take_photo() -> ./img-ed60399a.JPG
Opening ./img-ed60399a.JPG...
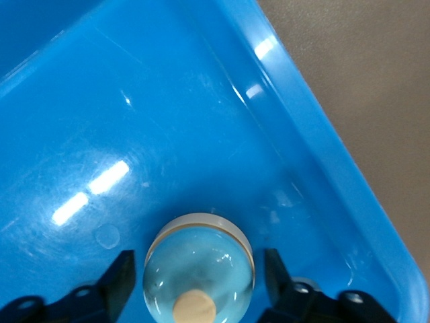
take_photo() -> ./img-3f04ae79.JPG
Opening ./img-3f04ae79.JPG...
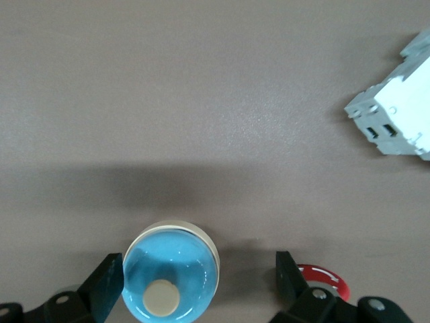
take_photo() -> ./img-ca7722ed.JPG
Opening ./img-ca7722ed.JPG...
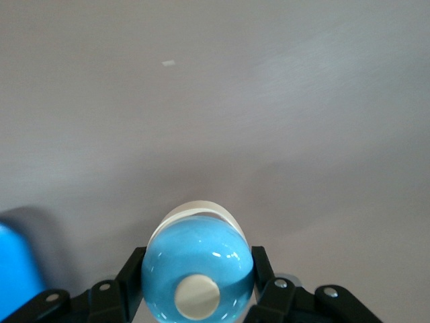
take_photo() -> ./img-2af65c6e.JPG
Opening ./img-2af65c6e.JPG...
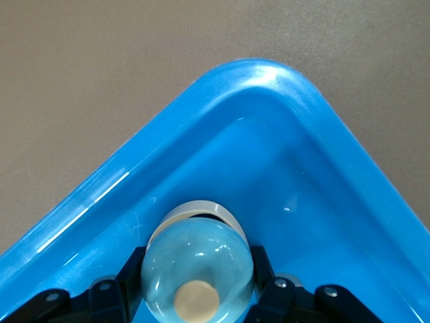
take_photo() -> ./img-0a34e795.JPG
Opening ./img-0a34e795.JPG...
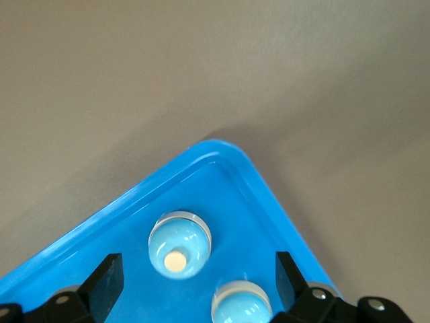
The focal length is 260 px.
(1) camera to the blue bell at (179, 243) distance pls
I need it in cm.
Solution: 23.4 centimeters
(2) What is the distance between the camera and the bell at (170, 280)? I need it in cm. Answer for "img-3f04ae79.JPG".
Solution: 14.2 centimeters
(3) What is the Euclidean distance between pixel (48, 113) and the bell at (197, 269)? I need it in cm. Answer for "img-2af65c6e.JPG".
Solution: 12.6 centimeters
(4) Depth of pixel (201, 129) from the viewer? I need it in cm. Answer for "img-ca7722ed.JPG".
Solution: 24.0 centimeters
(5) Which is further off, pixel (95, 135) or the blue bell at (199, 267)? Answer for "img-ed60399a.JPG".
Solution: Pixel (95, 135)
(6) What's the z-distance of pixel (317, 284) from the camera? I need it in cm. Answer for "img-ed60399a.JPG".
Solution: 15.6 centimeters
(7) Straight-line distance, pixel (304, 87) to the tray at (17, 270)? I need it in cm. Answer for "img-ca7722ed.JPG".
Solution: 30.7 centimeters
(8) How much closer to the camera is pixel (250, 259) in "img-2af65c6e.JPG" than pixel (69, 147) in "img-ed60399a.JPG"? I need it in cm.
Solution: 2.5 centimeters
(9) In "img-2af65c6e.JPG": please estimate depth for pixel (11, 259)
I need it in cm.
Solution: 12.9 centimeters
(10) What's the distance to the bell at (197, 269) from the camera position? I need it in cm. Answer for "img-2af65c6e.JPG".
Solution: 11.4 centimeters
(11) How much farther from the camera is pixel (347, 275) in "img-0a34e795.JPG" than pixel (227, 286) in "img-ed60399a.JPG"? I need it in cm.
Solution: 16.0 centimeters
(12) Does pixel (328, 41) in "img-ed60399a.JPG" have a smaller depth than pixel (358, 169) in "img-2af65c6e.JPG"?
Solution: No
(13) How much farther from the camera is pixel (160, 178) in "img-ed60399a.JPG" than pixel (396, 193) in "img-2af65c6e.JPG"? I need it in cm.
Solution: 3.9 centimeters
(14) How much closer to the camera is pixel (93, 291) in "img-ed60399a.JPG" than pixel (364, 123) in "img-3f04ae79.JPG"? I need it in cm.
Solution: 4.8 centimeters
